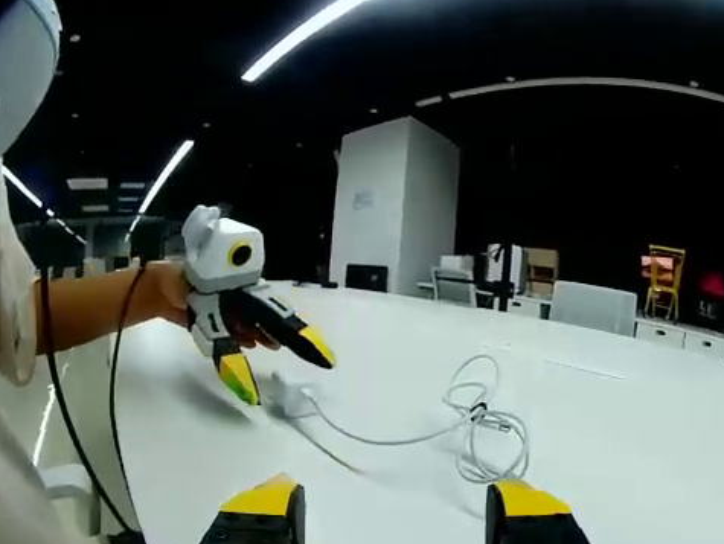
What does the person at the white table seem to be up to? They seem to be using a hand-held gripper to handle a small white object with a cable.
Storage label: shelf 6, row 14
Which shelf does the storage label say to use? The label says to use shelf 6.
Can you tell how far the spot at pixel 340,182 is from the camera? 349.6 cm
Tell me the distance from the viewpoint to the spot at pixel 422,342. 57.7 cm
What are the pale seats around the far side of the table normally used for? Sitting on
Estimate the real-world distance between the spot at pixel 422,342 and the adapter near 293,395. 36.3 cm
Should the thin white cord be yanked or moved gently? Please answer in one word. Gently
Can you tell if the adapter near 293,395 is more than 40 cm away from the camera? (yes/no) No
